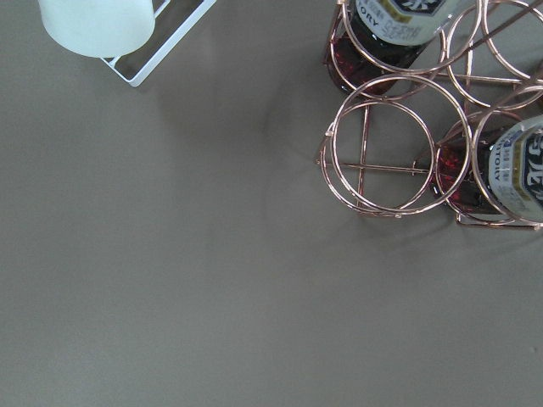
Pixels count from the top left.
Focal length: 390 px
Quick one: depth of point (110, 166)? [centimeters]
36.5 centimeters
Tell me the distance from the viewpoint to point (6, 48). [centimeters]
37.1 centimeters
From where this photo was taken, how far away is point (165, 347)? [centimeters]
35.9 centimeters
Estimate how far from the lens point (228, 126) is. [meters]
0.364 meters
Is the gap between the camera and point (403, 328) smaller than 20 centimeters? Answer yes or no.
no
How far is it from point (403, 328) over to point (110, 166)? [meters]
0.305 meters
